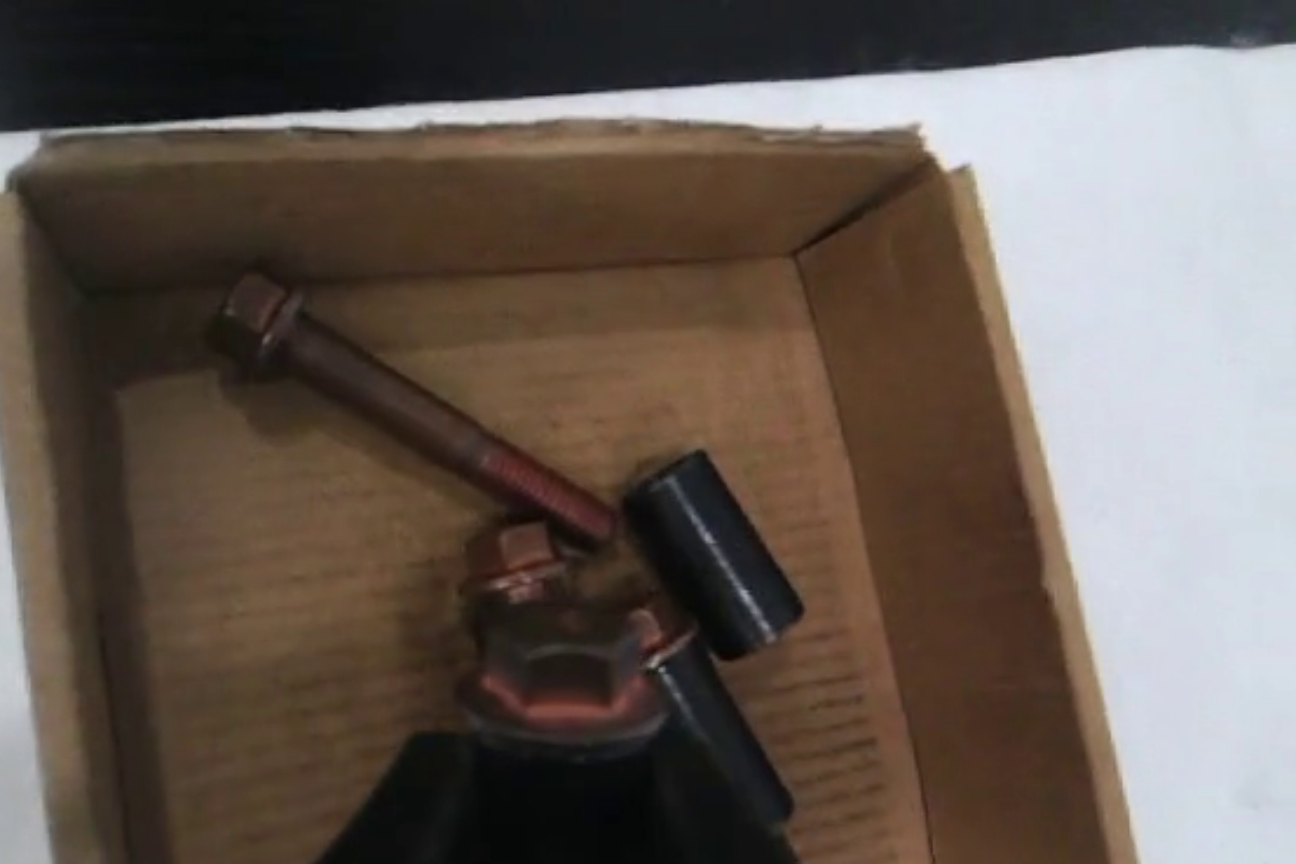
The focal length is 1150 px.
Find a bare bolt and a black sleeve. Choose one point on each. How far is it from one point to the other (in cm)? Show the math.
Bare bolt: pixel (394, 427), depth ≈ 18.2 cm
Black sleeve: pixel (722, 551), depth ≈ 18.8 cm
Difference across the image ≈ 5.6 cm
Depth difference = 18.8 - 18.2 = 0.6 cm
Total distance = sqrt(difference across the image^2 + depth difference^2) = sqrt(5.6^2 + 0.6^2) = 5.6 cm
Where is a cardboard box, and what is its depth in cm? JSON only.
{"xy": [43, 588], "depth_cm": 13.6}
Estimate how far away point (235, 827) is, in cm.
17.0
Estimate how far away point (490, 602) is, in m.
0.18
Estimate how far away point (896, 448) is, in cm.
20.7
